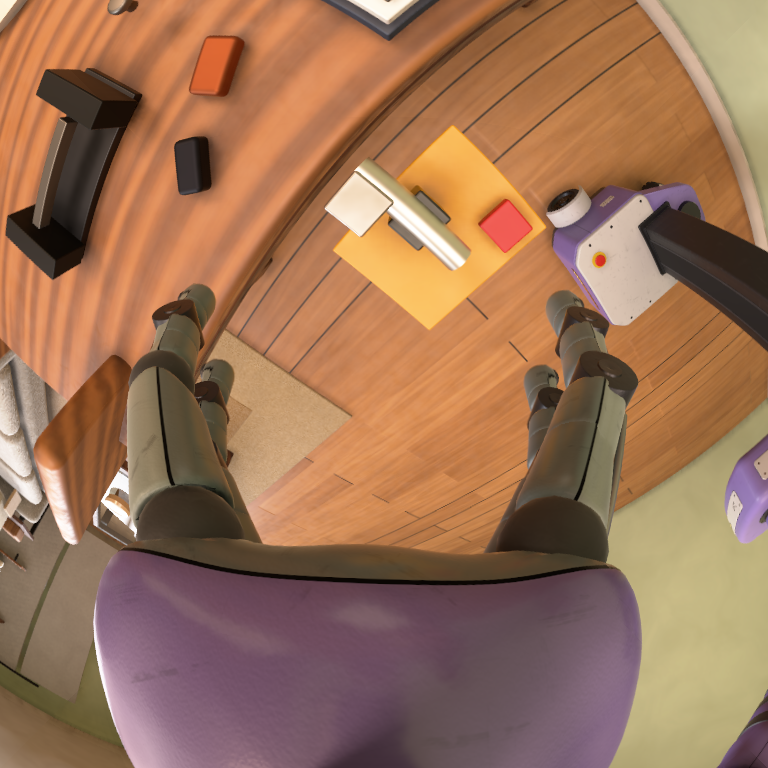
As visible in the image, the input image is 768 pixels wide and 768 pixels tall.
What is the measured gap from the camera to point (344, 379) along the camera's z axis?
53.29 inches

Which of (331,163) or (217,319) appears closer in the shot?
(331,163)

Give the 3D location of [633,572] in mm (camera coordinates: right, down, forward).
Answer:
(1661, 1255, 1592)

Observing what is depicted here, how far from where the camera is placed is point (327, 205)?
0.20 m

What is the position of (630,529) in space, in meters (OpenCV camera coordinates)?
(1.728, 1.020, 1.798)

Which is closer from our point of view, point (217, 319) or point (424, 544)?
point (217, 319)

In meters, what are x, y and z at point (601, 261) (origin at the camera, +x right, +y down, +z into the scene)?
(0.583, -0.328, 0.743)

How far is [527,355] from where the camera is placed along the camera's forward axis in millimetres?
1241

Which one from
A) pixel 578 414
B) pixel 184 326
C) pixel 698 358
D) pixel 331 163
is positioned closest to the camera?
pixel 578 414

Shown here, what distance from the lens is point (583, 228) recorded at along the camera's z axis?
754 millimetres

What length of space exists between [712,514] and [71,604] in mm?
6019

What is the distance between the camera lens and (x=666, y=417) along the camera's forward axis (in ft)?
4.62

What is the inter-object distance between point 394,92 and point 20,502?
3748mm

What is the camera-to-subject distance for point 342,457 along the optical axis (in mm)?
1650

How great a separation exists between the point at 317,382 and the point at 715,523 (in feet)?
8.28

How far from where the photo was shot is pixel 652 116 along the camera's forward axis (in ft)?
2.04

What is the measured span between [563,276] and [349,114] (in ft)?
3.46

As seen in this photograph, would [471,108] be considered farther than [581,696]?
Yes

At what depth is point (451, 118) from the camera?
0.76m

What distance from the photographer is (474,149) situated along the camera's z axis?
0.22 metres

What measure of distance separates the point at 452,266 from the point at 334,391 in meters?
1.20

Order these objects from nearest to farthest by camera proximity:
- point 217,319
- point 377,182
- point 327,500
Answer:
point 377,182 < point 217,319 < point 327,500

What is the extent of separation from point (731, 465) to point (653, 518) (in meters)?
0.68
